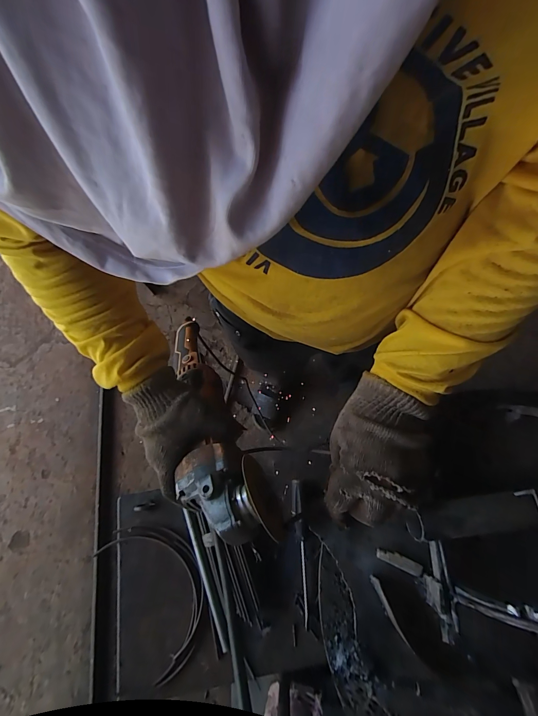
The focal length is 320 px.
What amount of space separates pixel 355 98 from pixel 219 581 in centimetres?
67.9

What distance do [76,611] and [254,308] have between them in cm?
127.5

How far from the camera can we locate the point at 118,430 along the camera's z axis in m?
1.158

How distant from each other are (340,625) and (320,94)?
16.85 inches

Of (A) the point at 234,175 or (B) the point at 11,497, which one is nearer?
(A) the point at 234,175

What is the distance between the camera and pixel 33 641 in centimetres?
101.3

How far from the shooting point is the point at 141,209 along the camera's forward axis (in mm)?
151

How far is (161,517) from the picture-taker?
1.994 ft

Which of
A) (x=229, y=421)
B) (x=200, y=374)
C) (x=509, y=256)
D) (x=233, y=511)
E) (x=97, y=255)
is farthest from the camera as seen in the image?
(x=200, y=374)

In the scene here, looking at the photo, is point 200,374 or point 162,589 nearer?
point 200,374

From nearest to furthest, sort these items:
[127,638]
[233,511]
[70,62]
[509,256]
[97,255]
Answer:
[70,62] < [509,256] < [97,255] < [233,511] < [127,638]

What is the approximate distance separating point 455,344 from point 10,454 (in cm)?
148.5

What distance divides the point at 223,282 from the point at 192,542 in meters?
0.518

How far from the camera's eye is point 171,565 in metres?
0.587

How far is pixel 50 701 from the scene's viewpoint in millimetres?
969

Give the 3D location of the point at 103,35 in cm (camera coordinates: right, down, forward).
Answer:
(-5.4, -10.5, 10.4)

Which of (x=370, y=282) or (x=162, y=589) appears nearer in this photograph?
(x=370, y=282)

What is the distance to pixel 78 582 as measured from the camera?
105.1cm

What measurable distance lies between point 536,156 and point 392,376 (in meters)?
0.177

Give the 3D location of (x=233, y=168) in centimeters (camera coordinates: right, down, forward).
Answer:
(-1.5, -7.9, 13.5)

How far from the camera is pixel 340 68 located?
0.344ft

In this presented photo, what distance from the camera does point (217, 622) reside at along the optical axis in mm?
561

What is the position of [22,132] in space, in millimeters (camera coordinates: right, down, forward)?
(-117, -107, 152)
